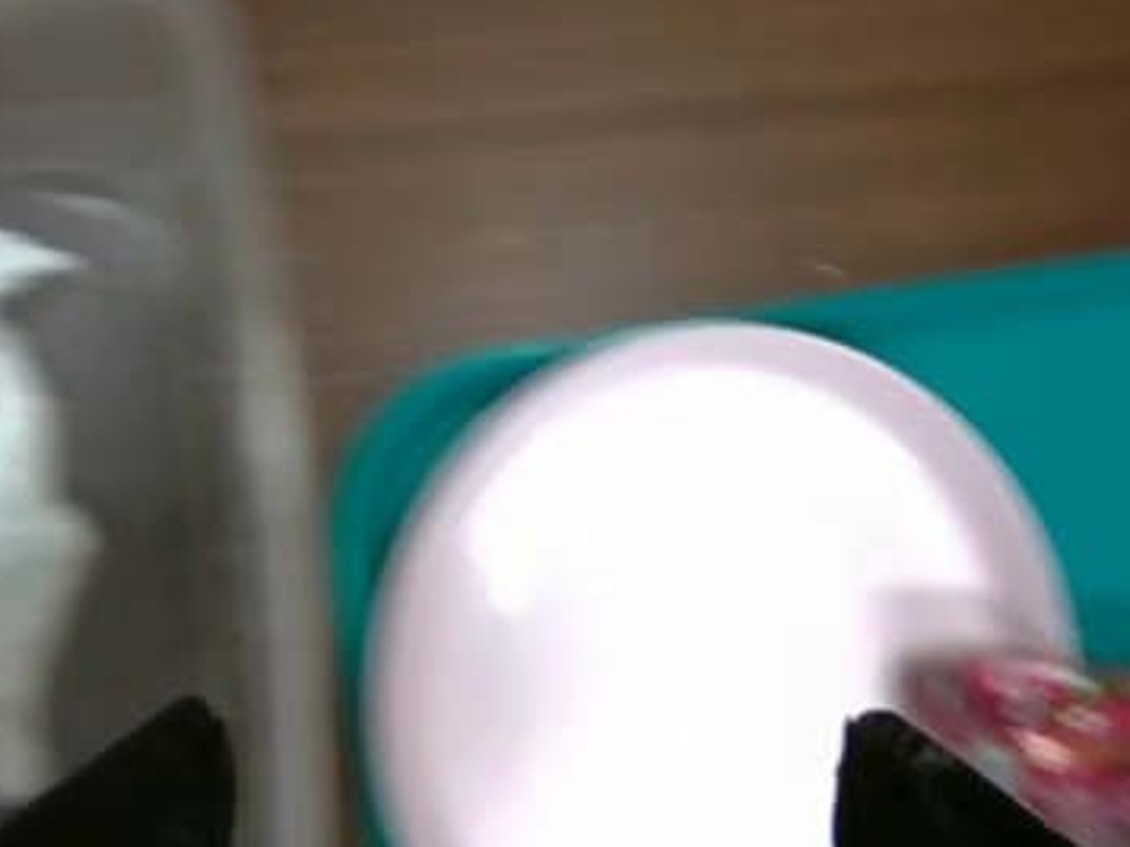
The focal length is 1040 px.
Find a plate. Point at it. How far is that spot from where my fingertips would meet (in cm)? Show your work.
Where the fingertips would meet: pixel (528, 752), depth ≈ 9.5 cm
Plate: pixel (722, 525), depth ≈ 28.2 cm
Forward = object depth − fingertip depth = 28.2 − 9.5 = 18.7 cm
Right of the fingertips ≈ 5.1 cm
Down from the fingertips ≈ 0.4 cm
Distance = √(forward² + right² + down²) = √(18.7² + 5.1² + 0.4²) = 19.4 cm
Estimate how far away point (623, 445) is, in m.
0.271
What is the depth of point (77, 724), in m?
0.254
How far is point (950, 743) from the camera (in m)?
0.268
